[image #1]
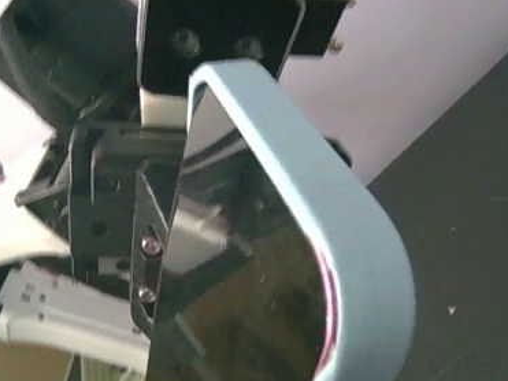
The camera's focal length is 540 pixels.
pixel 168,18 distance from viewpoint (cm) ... 14.5
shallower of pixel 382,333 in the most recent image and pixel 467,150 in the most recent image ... pixel 382,333 in the most recent image
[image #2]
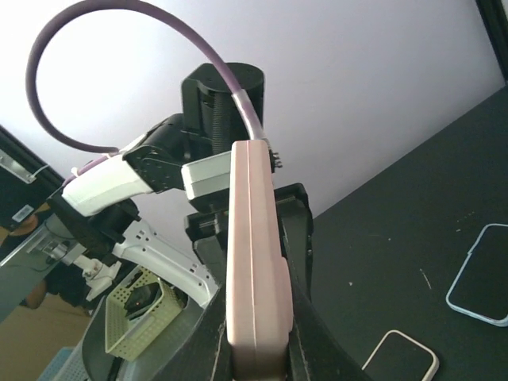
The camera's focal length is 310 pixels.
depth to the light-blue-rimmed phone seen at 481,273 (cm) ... 42.4
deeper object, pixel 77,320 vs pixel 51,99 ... pixel 77,320
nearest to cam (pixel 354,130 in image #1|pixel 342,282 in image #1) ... pixel 342,282 in image #1
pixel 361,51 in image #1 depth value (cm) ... 64.9
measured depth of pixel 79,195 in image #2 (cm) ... 42.9
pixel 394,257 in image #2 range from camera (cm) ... 55.2
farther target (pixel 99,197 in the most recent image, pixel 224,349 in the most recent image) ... pixel 99,197 in the most recent image
